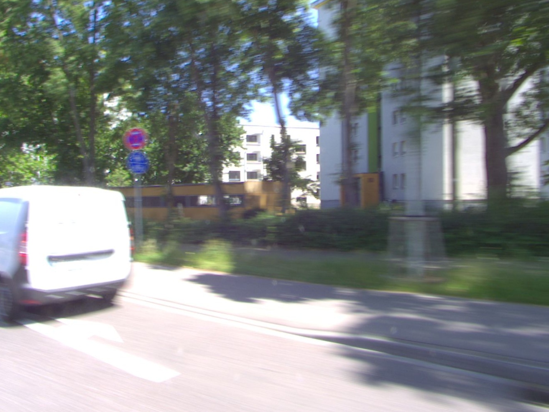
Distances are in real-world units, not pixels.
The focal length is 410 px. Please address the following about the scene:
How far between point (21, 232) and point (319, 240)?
27.2 feet

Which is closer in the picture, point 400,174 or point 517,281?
point 517,281

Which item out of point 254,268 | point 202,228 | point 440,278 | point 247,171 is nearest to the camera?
point 440,278

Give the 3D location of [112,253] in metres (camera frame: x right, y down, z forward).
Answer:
(-2.33, 0.66, 5.72)

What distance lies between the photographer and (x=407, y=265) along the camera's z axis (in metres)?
8.32

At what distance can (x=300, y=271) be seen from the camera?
319 inches

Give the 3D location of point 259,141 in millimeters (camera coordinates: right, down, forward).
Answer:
(-2504, -10232, 67207)

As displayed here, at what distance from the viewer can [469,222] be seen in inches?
415

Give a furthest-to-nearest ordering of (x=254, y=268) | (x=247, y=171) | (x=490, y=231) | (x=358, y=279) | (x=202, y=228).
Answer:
(x=247, y=171)
(x=202, y=228)
(x=490, y=231)
(x=254, y=268)
(x=358, y=279)

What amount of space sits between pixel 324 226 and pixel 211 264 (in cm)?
406

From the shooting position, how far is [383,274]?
7432mm

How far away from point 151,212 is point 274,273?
1356 centimetres

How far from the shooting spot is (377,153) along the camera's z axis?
4099cm

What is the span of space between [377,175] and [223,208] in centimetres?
2498

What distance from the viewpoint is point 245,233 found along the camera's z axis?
13.1 meters

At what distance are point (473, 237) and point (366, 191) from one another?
26.8 m

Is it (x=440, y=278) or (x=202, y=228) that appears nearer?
(x=440, y=278)

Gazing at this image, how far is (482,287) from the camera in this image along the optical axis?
647 cm

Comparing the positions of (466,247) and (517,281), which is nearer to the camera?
(517,281)

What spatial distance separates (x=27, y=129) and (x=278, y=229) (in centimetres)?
1445

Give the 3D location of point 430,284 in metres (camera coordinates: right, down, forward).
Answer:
(2.72, 1.32, 7.44)

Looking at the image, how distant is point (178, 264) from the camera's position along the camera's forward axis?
9.58 meters

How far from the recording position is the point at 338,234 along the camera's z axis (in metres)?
11.8
